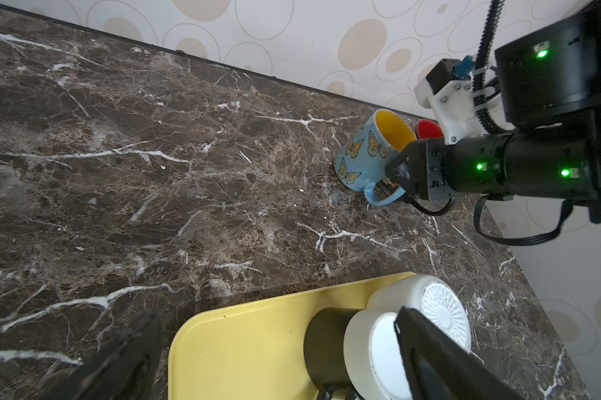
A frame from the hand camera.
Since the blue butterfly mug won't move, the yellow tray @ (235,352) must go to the right in the image to meet it.
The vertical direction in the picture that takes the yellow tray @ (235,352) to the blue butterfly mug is up.
